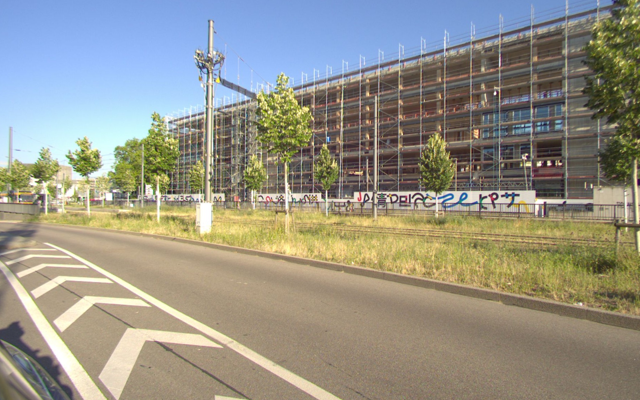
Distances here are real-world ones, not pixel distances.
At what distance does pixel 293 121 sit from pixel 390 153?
3693 cm

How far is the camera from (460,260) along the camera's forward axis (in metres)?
8.48

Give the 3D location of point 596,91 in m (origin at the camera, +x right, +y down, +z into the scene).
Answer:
(5.57, -2.11, 7.17)

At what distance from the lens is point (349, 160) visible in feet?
186

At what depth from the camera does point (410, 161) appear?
188 ft

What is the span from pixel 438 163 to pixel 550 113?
22.3m

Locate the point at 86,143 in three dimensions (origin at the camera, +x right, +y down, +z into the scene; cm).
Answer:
(-1684, -398, 2592)

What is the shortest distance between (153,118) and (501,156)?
36.3m

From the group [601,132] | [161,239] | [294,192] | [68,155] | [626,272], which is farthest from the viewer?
[294,192]

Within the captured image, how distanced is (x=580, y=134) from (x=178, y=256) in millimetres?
41461

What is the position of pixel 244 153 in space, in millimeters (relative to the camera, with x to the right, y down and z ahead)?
(-15226, -9088, 72448)

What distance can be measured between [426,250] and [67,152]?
26.4m

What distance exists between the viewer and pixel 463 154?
48.6 meters

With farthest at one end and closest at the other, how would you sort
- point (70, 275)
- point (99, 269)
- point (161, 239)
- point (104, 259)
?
1. point (161, 239)
2. point (104, 259)
3. point (99, 269)
4. point (70, 275)

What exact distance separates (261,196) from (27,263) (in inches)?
2115

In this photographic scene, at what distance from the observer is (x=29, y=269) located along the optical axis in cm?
798

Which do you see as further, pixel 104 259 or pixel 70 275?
pixel 104 259

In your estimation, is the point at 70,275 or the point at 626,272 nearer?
the point at 626,272

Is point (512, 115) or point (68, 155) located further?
point (512, 115)

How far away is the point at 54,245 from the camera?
12.2 m

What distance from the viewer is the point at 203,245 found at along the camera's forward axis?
37.1ft

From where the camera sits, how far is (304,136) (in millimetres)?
13101

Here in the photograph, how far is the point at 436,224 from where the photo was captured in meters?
23.6
